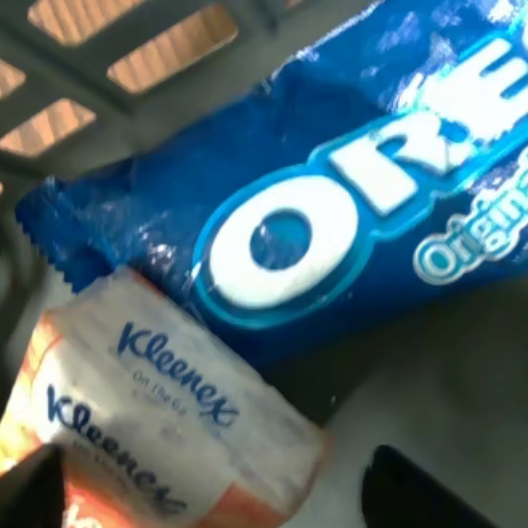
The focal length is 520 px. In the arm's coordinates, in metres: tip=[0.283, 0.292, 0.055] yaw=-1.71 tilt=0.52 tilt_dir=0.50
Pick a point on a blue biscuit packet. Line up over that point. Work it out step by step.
Blue biscuit packet: at (451, 134)
Where the gripper would land: (205, 473)
Gap right in the image ≈ 0.041 m
Gap up in the image ≈ 0.062 m
Image right, in the arm's axes = (cos(yaw), sin(yaw)) = (cos(-1.71), sin(-1.71)) = (-0.139, -0.990)
Image up, in the arm's axes = (-sin(yaw), cos(yaw)) = (0.990, -0.139)
Move = gap right × image right + gap up × image up = 0.041 × (-0.139, -0.990) + 0.062 × (0.990, -0.139) = (0.056, -0.049) m
New position = tip + move = (0.283, 0.292) + (0.056, -0.049) = (0.339, 0.243) m
Length of the move = √(0.056² + (-0.049)²) = 0.074 m
Already lined up (within 0.02 m)? 0.074 ≥ 0.02, so no
